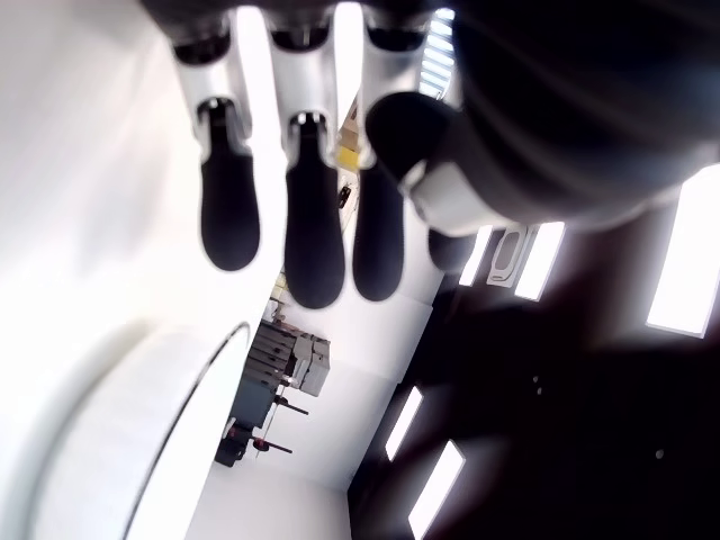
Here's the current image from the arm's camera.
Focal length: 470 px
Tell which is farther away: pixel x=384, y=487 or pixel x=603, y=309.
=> Pixel x=384, y=487.
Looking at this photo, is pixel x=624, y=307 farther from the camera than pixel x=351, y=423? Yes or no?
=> No.
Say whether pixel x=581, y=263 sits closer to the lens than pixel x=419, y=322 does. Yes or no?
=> Yes.
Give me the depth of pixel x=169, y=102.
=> 0.11 m.
